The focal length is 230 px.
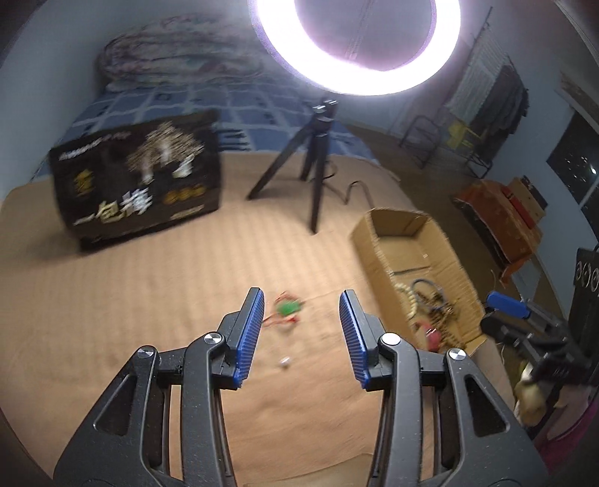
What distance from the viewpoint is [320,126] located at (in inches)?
11.55

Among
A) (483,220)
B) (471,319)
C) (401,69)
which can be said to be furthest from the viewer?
(483,220)

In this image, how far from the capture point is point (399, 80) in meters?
0.236

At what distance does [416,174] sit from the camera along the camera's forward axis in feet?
5.074

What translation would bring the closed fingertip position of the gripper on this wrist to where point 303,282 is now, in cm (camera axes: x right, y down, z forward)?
(0.5, 2.7, 17.8)

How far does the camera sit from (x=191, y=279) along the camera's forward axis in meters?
0.261

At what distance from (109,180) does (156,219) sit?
0.288 ft

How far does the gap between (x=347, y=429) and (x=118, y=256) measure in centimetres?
36.1

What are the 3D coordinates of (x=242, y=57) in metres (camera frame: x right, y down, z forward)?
(-0.238, -0.742, 0.722)

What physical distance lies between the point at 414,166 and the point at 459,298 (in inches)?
62.18

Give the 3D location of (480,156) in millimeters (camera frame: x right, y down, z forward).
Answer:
(1987, -883, 1856)

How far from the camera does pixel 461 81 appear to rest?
1.151 m

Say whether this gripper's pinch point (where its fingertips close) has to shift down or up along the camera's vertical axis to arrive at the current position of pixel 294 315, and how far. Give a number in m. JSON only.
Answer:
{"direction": "down", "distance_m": 0.062}

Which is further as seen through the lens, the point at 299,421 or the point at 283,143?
the point at 283,143

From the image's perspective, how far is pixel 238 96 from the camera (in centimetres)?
72.2

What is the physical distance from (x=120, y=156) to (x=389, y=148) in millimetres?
1877

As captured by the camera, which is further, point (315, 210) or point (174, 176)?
point (315, 210)

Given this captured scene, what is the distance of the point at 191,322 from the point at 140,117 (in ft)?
2.000

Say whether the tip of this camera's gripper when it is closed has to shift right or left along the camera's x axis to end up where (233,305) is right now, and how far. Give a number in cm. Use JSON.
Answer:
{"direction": "left", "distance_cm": 7.9}

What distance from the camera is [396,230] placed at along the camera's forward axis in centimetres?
40.8

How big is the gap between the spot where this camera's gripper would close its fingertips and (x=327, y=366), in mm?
165

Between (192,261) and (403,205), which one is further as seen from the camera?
(403,205)

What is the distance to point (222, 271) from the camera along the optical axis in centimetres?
28.3

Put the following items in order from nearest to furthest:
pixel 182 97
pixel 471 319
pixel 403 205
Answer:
pixel 471 319
pixel 403 205
pixel 182 97

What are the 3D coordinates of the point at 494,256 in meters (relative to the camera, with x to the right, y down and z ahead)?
(1.381, 0.139, 1.204)

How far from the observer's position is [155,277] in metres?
0.244

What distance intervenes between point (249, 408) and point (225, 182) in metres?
0.348
